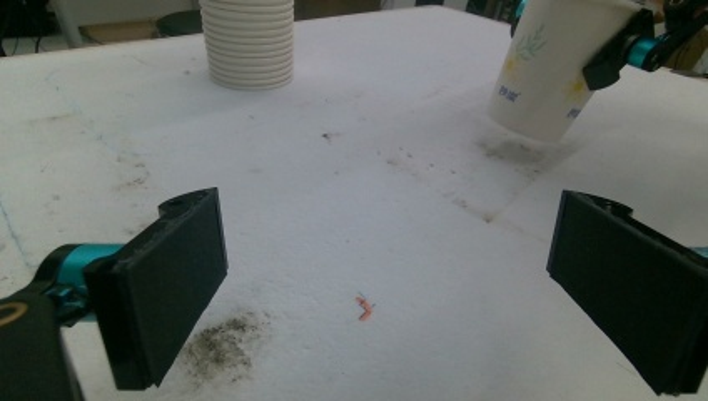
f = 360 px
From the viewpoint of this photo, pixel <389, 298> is 15.2 cm away.
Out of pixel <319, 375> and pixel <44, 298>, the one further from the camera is pixel <319, 375>.
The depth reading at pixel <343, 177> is 21.5 cm.
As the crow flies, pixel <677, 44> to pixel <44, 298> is 27.8 cm.
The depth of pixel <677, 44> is 19.2 cm.
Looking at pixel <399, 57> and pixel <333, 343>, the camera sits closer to pixel <333, 343>.
